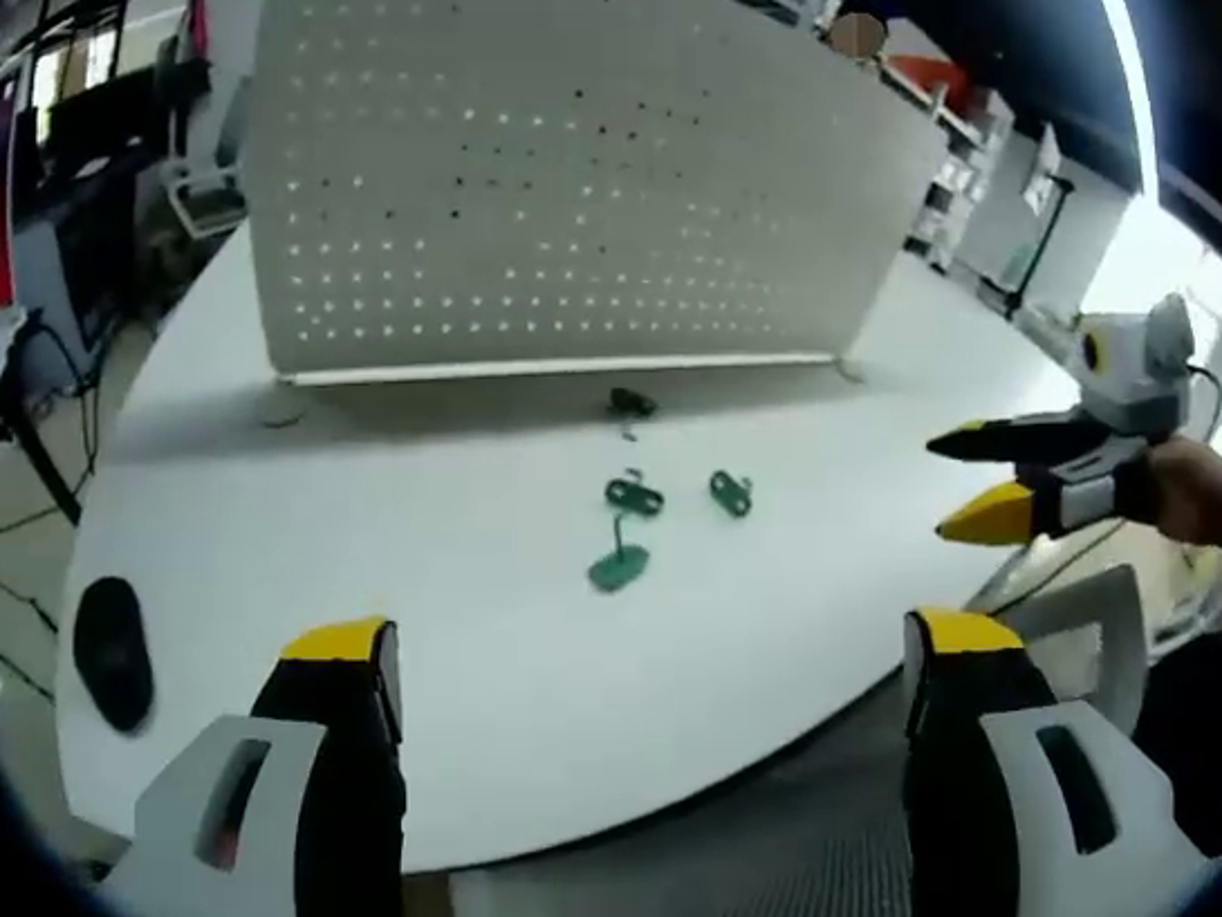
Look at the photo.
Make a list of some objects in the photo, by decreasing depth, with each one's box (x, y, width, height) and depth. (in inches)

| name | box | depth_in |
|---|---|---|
| green plastic part | [709, 471, 44, 47] | 14.7 |
| green plastic part | [605, 480, 59, 38] | 13.6 |
| green plastic part | [587, 545, 63, 49] | 11.9 |

